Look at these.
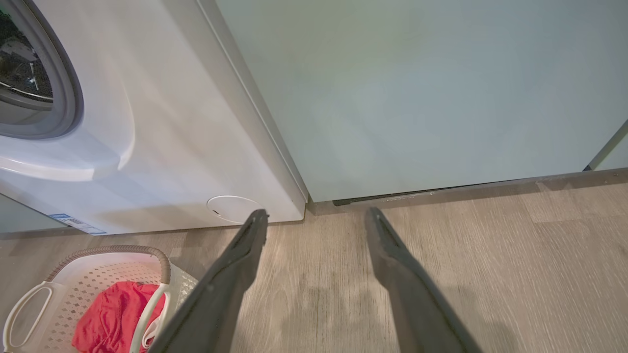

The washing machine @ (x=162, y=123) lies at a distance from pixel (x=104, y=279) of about 40.2 centimeters.
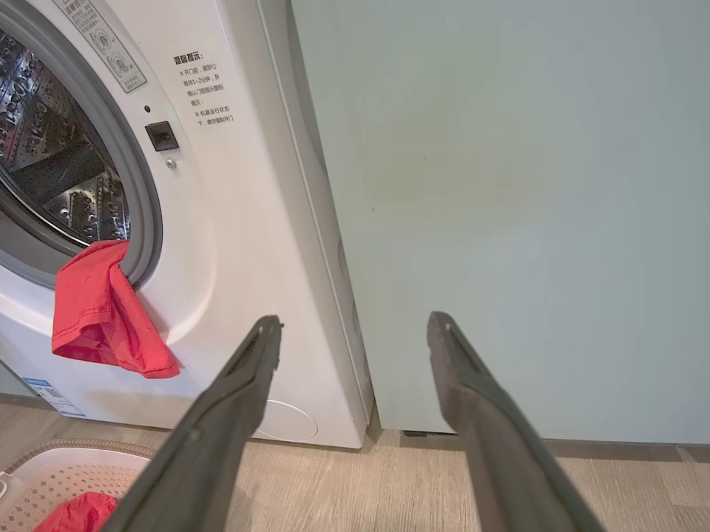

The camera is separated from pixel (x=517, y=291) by 31.4 centimeters.
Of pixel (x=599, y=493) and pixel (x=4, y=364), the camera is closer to pixel (x=599, y=493).
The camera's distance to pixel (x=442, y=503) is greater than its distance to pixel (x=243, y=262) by 13.5 centimeters.
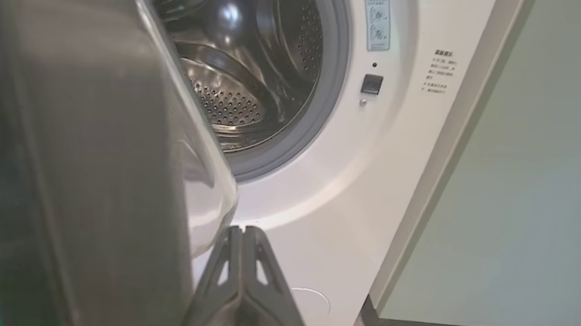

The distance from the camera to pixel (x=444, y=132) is 50.4 centimeters.
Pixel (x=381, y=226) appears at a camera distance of 54.5 centimeters.
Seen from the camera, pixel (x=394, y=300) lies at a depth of 63.7 centimeters.
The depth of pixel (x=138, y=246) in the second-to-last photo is 37.6 centimeters.
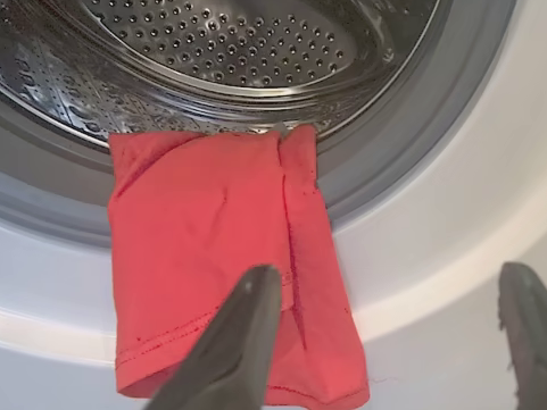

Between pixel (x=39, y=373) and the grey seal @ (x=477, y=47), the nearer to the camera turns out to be the grey seal @ (x=477, y=47).
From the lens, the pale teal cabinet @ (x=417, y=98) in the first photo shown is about 24.5 centimeters away.
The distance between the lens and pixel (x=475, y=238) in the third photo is 57.5 centimeters.
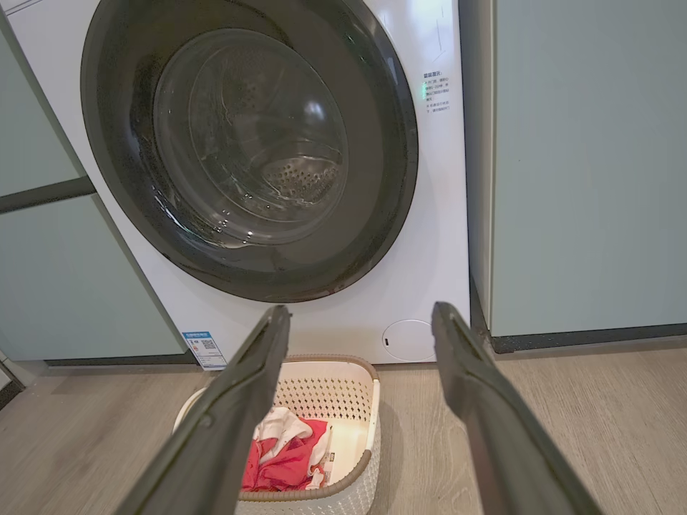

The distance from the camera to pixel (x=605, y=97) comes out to 41.5 centimeters.
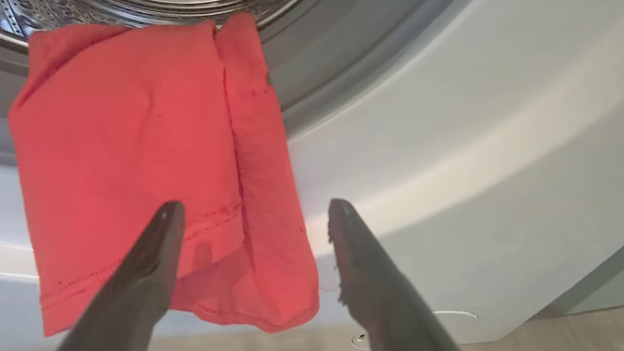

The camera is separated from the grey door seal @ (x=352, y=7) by 13.1 centimeters.
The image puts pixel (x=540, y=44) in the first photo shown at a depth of 19.6 centimeters.
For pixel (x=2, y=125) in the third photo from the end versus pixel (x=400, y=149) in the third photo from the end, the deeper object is pixel (x=2, y=125) in the third photo from the end.
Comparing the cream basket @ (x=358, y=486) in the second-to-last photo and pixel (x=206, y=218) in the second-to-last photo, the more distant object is pixel (x=206, y=218) in the second-to-last photo.
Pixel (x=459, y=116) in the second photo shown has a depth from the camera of 23.8 centimeters.
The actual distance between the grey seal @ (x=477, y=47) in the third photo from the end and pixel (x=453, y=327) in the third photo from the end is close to 17.6 centimeters.
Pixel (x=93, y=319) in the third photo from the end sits 37.4 centimeters from the camera.
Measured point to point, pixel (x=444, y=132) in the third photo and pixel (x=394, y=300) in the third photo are 30.4 centimeters apart.
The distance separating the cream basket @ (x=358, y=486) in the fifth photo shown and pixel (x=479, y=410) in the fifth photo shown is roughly 41.1 centimeters.
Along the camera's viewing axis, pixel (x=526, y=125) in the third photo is 48.5 centimeters out.
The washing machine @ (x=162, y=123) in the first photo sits 27.6 centimeters from the camera.
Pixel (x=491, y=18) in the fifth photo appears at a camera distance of 39.1 centimeters.
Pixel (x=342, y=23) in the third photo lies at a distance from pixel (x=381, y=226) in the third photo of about 28.2 centimeters.
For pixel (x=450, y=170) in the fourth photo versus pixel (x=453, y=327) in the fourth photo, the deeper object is pixel (x=453, y=327) in the fourth photo.
